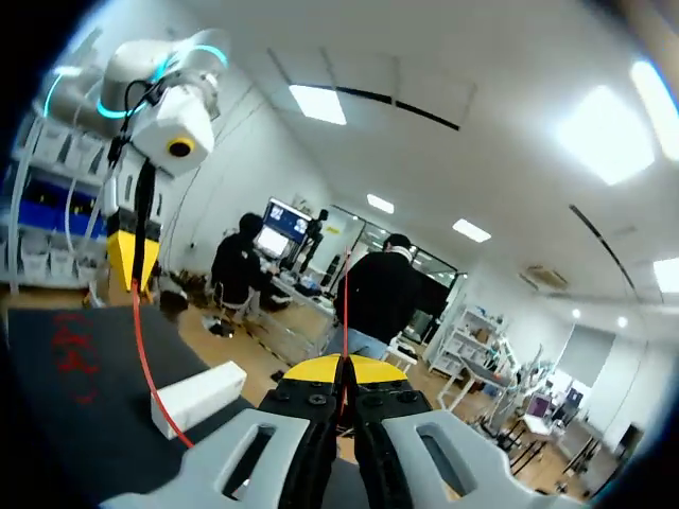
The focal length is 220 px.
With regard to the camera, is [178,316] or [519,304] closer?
[178,316]

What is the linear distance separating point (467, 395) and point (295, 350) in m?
3.390

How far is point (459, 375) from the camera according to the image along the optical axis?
12.256 ft

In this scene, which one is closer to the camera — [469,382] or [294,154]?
[469,382]

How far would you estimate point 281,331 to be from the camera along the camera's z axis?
2.671m

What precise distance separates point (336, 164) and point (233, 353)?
3451 millimetres

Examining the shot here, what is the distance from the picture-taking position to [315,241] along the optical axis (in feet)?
11.296

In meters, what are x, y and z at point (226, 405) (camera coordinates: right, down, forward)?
(-0.325, 0.399, 0.450)

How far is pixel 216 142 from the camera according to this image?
2054 mm

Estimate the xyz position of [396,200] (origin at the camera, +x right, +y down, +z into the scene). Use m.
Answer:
(0.959, -1.110, 4.074)

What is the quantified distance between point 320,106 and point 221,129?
3.936 ft

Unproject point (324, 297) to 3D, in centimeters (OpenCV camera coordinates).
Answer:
(-22.1, 39.0, 227.4)

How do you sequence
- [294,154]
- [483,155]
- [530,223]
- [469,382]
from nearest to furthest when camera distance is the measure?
[483,155]
[530,223]
[469,382]
[294,154]

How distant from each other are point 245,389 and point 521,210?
319.3cm

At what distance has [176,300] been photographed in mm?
1550

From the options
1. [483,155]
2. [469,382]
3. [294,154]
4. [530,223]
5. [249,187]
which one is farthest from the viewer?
[294,154]

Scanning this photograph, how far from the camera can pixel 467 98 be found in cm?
108.3

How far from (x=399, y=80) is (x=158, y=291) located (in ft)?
8.748

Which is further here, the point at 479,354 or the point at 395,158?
the point at 479,354

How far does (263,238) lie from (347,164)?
195.9cm

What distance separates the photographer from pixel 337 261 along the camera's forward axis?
209.22 inches

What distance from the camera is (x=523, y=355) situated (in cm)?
351.9

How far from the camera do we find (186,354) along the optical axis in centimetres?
52.5
